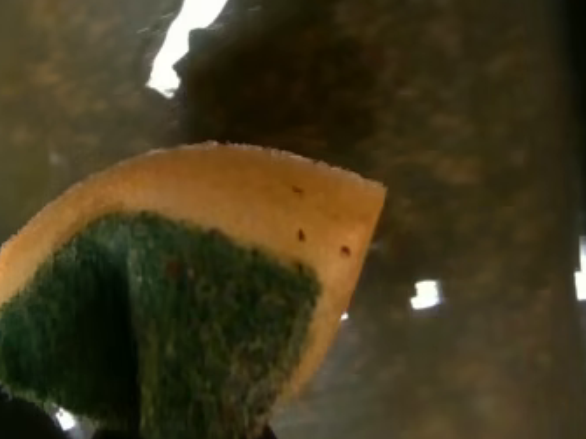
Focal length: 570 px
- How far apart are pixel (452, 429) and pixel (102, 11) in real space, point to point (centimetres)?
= 17.2
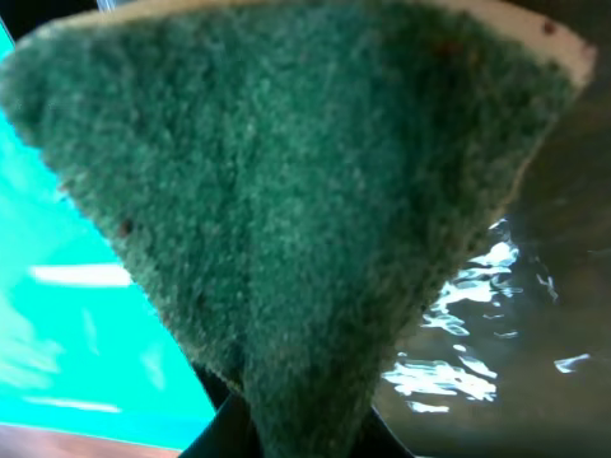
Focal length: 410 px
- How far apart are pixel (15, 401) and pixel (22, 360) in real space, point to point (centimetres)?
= 6.6
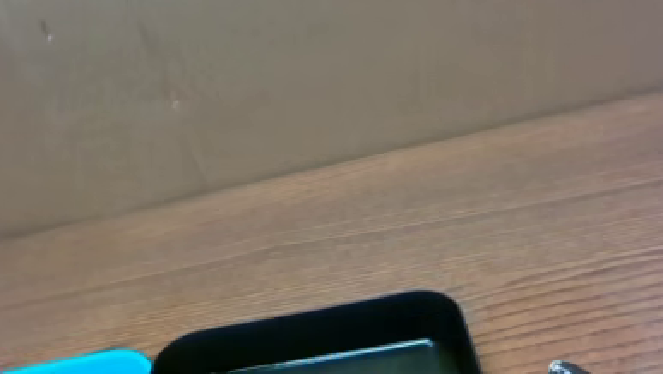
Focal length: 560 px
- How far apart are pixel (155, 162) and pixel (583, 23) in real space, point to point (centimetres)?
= 46.8
